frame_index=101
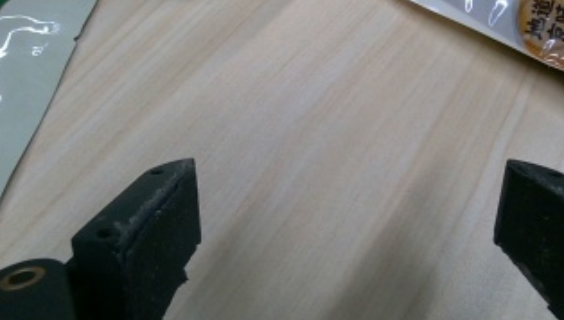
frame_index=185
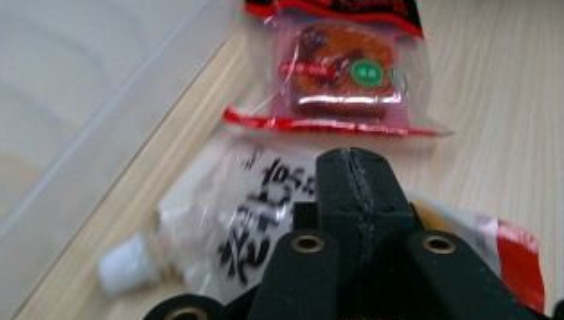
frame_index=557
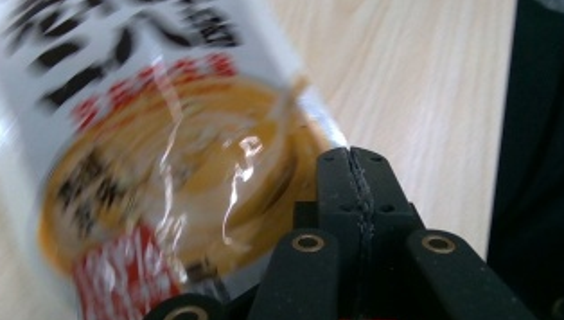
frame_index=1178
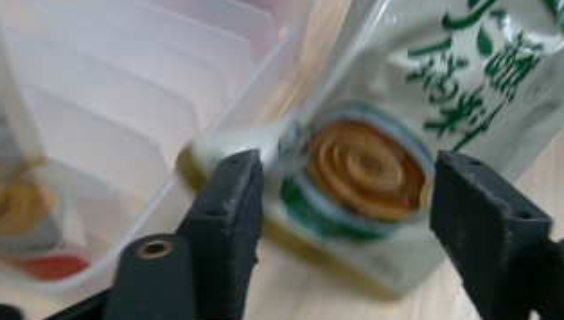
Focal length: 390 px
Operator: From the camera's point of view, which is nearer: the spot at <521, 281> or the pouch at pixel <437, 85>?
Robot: The spot at <521, 281>
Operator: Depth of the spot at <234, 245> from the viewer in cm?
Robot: Approximately 7.6 cm
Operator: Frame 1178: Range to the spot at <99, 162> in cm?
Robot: Approximately 19.9 cm
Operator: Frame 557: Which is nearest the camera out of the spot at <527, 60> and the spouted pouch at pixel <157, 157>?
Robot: The spouted pouch at pixel <157, 157>
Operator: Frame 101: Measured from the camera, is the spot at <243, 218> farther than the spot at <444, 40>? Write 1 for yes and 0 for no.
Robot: 0
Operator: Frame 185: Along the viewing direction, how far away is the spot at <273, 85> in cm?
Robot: Approximately 21.5 cm
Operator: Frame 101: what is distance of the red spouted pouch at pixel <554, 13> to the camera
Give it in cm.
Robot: Approximately 14.1 cm
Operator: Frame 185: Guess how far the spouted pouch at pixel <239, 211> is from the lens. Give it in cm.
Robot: Approximately 16.4 cm
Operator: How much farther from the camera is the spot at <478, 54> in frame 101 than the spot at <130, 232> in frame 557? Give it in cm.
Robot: 5.1 cm
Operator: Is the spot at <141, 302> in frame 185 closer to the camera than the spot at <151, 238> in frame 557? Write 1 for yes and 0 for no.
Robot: 0
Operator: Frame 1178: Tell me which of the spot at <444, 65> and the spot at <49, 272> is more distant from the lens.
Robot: The spot at <49, 272>
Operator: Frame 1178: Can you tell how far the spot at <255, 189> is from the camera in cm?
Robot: Approximately 9.7 cm
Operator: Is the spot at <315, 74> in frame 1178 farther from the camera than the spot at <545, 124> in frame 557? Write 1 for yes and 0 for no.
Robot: 1
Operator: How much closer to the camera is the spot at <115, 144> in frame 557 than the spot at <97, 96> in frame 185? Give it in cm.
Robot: 10.6 cm
